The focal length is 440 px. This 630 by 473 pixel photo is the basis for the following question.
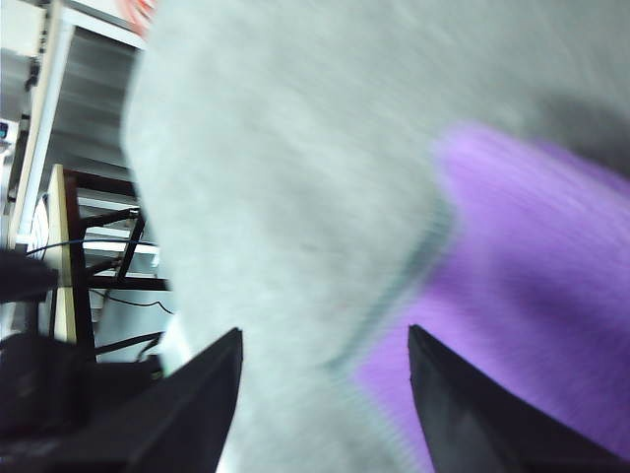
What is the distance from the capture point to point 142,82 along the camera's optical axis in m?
0.571

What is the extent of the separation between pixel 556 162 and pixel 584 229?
0.078ft

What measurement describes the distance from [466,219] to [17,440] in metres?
0.308

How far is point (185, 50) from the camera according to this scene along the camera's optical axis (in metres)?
0.453

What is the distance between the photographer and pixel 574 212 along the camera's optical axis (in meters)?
0.134

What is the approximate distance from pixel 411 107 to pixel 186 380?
15.2 centimetres

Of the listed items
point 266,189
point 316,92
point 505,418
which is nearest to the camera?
point 505,418

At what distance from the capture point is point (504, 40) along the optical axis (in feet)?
0.539

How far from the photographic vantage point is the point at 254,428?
10.45 inches

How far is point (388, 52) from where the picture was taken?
213 millimetres

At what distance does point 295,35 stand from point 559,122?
0.628 ft

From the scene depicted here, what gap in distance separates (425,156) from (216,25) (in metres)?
0.290

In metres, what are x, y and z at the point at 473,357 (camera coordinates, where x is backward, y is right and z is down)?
(-0.151, 0.051, 0.041)

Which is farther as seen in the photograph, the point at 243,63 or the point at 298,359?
the point at 243,63

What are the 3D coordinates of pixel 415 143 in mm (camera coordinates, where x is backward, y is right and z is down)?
(-193, 40, -40)

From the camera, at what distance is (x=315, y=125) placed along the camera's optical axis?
25.5 centimetres

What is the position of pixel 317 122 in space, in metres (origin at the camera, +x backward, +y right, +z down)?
(-0.255, -0.003, -0.064)

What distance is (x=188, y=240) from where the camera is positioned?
38.5cm

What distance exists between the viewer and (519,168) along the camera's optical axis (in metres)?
0.149

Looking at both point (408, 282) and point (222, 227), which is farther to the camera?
point (222, 227)

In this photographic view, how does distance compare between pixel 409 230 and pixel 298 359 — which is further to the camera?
pixel 298 359

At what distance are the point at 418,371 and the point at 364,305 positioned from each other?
96mm

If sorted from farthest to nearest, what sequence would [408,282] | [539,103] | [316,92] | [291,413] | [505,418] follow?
[316,92] → [291,413] → [408,282] → [539,103] → [505,418]
